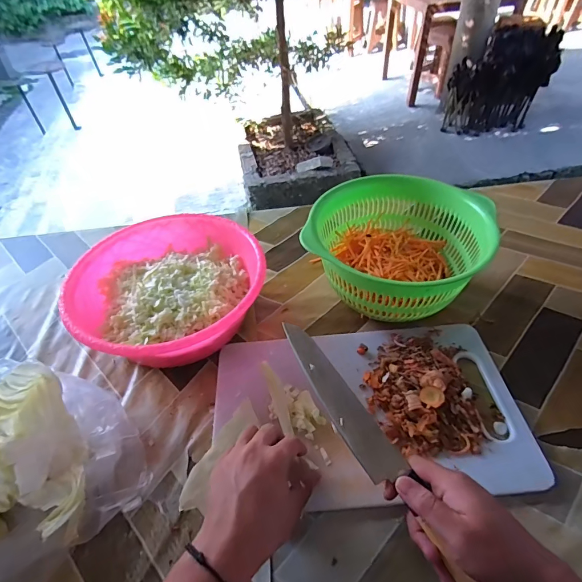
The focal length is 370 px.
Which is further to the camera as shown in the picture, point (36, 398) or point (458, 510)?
point (36, 398)

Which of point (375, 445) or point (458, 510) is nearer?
point (458, 510)

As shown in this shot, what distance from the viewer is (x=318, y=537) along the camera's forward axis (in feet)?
1.105

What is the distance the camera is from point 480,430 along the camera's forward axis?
387mm

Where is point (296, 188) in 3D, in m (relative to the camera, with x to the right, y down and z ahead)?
(0.031, -0.598, 2.171)

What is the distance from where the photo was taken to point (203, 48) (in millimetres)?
2005

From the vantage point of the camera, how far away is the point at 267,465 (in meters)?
0.300

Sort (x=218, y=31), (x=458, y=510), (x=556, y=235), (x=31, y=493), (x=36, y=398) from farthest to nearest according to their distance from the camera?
(x=218, y=31)
(x=556, y=235)
(x=36, y=398)
(x=31, y=493)
(x=458, y=510)

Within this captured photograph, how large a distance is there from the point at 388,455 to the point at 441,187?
0.366 m

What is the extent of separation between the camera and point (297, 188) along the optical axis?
2.171 metres

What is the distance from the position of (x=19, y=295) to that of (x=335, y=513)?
551 millimetres

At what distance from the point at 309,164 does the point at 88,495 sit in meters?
2.080

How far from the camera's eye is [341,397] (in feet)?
1.166

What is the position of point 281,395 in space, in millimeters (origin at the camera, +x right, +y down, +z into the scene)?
(-10, 115, 412)

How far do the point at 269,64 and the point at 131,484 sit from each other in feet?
8.853

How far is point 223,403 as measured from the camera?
0.422 m

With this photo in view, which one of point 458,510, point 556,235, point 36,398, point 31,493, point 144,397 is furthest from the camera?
point 556,235

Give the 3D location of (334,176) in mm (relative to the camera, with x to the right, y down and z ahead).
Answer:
(253, -664, 2169)

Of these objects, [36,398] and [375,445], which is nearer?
[375,445]

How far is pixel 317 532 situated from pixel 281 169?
2.162 m

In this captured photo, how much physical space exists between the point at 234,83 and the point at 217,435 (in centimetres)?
254.3

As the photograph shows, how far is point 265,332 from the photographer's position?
1.655 feet

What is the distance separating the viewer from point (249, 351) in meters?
0.474
